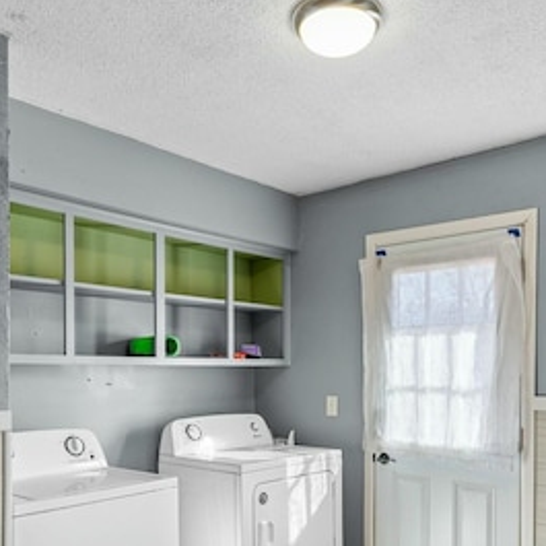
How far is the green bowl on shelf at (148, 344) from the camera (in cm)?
312.9
